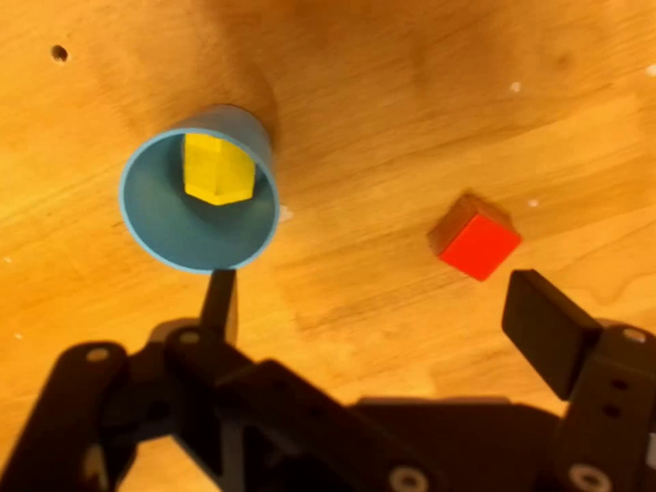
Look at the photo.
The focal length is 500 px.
the blue cup at 154,229 distance to camera: 11 inches
the point at 499,380 z-depth: 16 inches
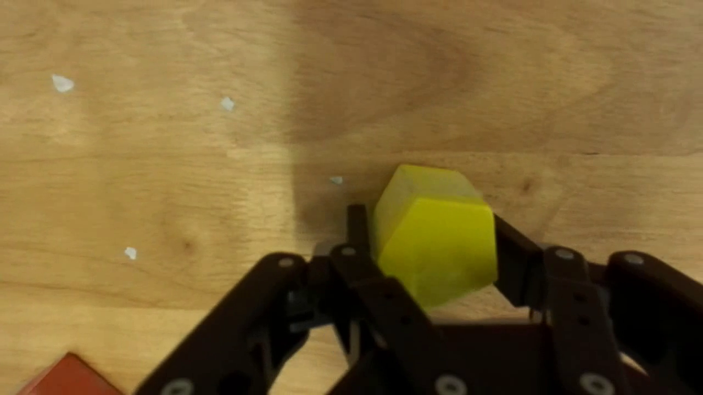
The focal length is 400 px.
the yellow building block at 439,241 distance to camera: 5 inches
the point at 656,205 z-depth: 6 inches
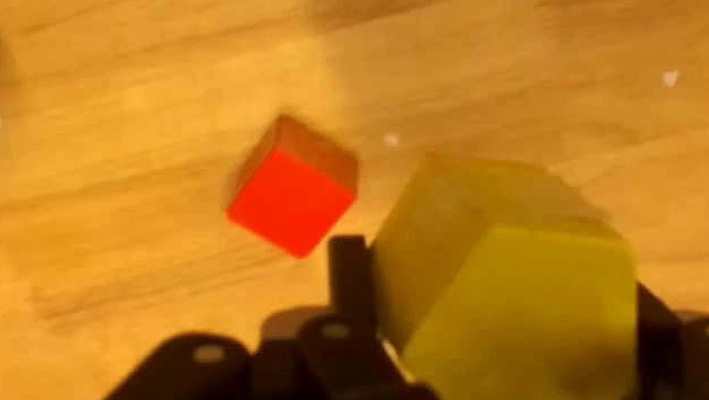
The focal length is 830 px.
the block at 528,323 distance to camera: 5 inches
the point at 57,323 z-depth: 15 inches
